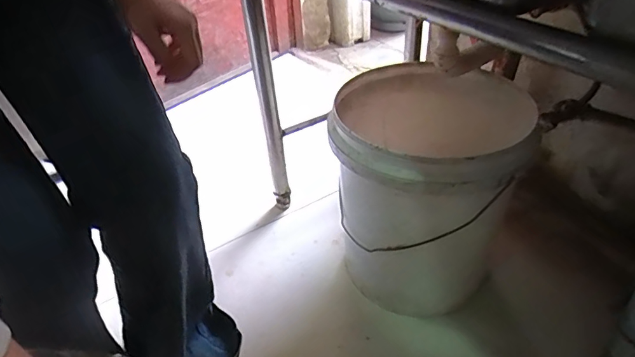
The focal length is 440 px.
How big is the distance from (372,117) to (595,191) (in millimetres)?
517

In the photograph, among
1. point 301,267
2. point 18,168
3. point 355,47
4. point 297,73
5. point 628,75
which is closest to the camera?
point 628,75

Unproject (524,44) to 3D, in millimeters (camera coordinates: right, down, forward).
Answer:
(178, -115, 379)

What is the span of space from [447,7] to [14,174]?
1.429ft

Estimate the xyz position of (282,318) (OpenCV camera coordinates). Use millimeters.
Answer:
(-66, 265, 835)

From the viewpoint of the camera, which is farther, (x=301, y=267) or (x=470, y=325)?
(x=301, y=267)

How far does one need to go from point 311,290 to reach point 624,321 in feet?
1.657

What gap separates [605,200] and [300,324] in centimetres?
67.1

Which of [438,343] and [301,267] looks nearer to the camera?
[438,343]

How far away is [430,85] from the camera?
31.07 inches

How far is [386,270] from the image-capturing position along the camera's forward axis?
733 mm

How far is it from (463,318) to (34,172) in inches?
28.37

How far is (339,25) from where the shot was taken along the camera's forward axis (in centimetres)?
181.2

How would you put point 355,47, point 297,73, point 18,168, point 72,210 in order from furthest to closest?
point 355,47 > point 297,73 > point 72,210 > point 18,168

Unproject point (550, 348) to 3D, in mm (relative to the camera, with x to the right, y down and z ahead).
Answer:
(390, 285, 739)

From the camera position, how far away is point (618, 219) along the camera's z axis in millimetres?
900

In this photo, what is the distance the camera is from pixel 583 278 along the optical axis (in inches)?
34.29

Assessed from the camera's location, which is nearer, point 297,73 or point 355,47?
point 297,73

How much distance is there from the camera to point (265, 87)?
0.867 metres

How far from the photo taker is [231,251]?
964 mm

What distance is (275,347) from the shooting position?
797 millimetres

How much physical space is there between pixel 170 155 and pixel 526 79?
2.557 feet

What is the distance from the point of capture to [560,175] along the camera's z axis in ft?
3.226
